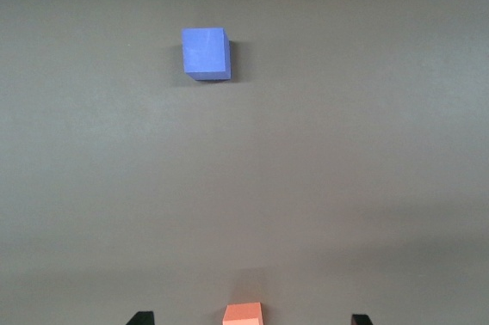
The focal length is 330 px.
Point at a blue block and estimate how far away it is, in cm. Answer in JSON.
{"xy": [205, 46], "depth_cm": 47.2}
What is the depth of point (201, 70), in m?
0.479
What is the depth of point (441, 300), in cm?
60.8
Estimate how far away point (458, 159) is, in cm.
56.2
